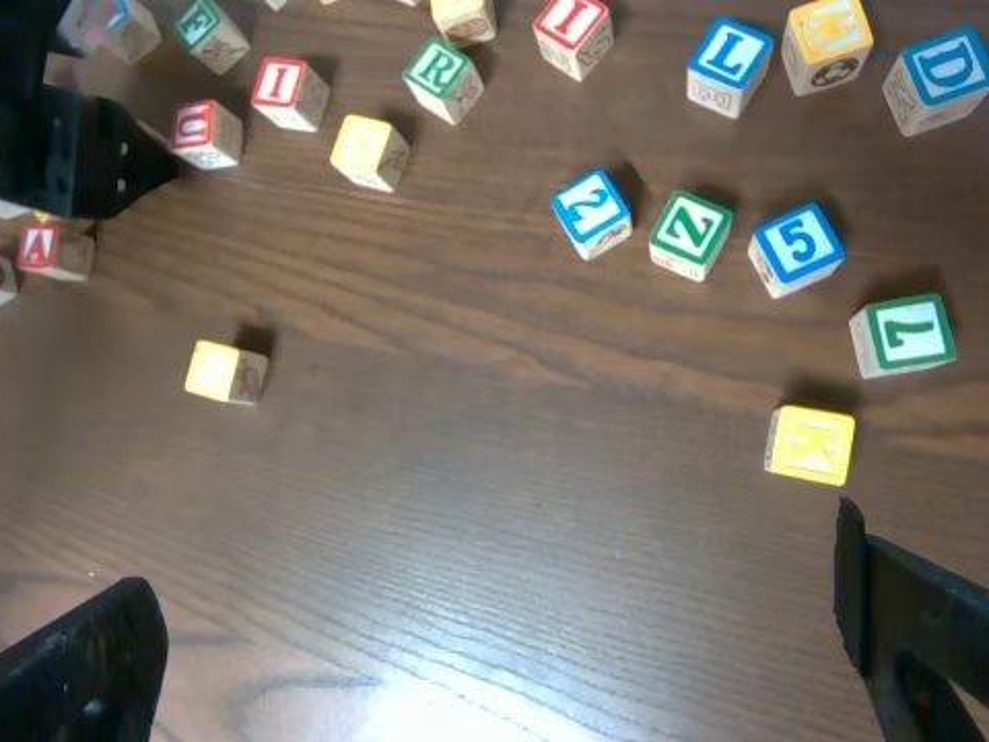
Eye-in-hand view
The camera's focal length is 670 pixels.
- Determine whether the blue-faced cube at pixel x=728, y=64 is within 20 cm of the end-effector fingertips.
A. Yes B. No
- B.
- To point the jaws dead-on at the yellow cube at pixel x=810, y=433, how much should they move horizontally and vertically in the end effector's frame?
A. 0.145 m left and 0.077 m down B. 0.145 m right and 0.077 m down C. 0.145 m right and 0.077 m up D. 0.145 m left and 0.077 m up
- B.
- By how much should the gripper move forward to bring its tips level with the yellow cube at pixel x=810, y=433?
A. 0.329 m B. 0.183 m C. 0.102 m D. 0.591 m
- B.
